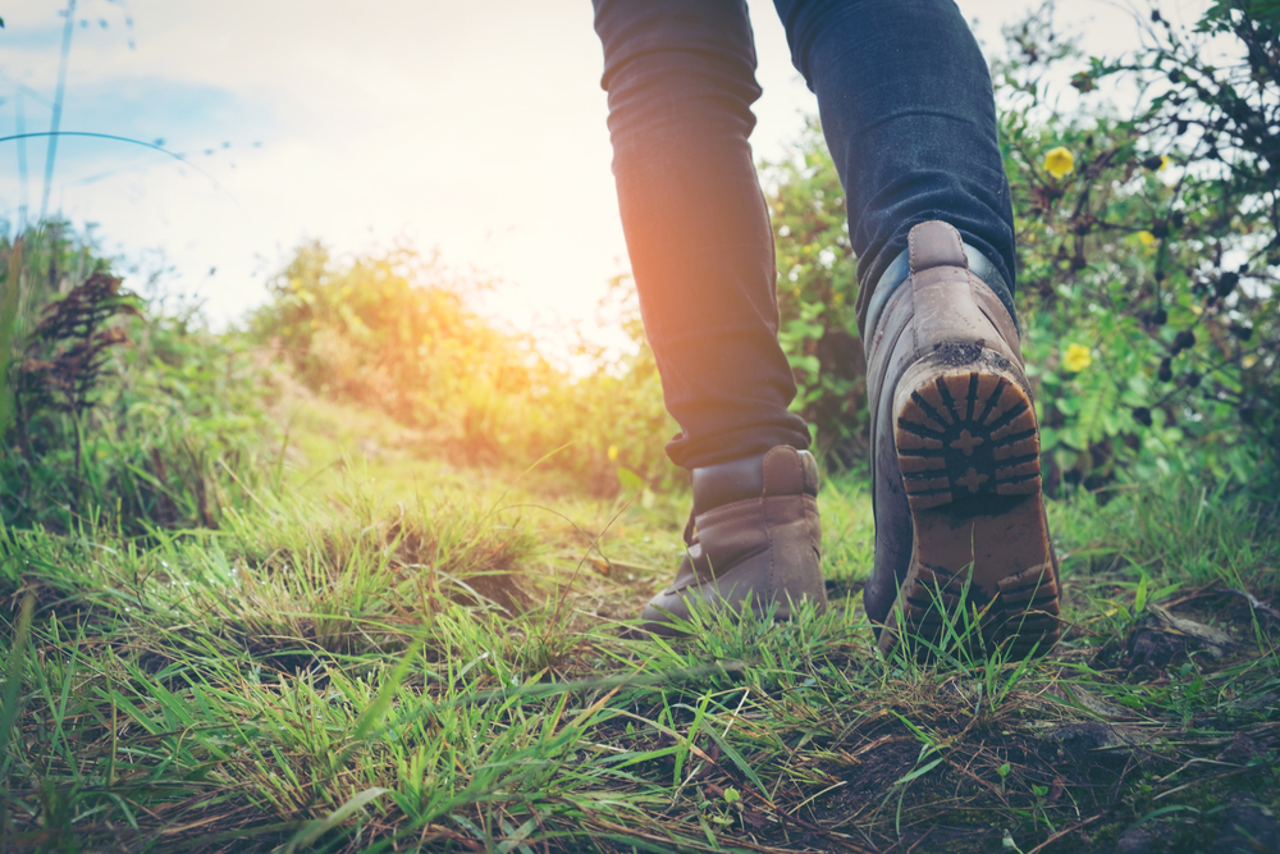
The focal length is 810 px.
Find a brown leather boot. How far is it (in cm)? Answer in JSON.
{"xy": [955, 456], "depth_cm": 42.9}
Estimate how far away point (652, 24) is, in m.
0.59
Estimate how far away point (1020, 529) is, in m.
0.44
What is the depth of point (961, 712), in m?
0.42
